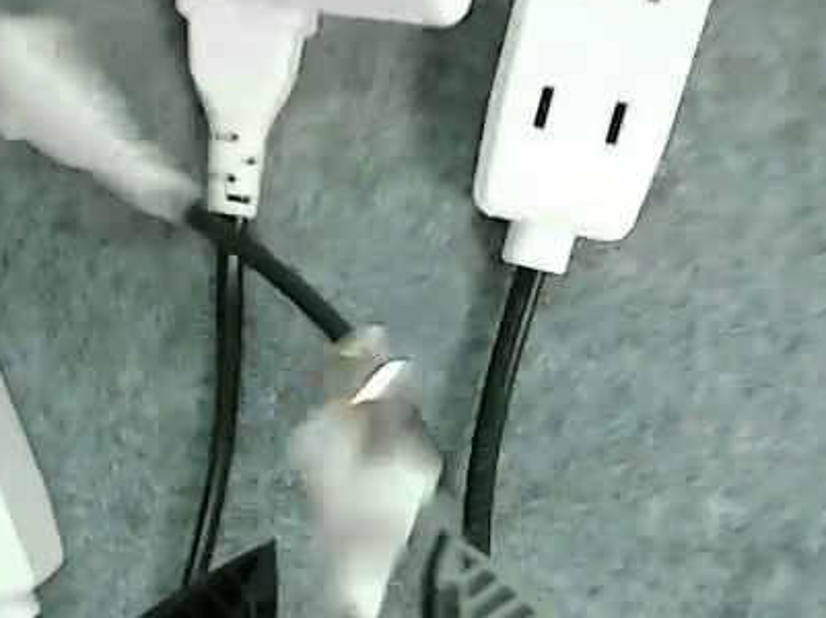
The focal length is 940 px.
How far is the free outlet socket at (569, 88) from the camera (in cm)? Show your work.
True size ~ 3.0 cm
Opposite edges: (497, 66), (674, 120)
Apparent size = sqrt((674 - 497)**2 + (120 - 66)**2) = 185 px
Distance from the camera = focal length * true size / apparent size = 940 * 3.0 / 185 = 15.2 cm
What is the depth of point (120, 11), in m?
0.182
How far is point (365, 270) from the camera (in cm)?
18.4
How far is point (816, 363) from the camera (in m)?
0.173
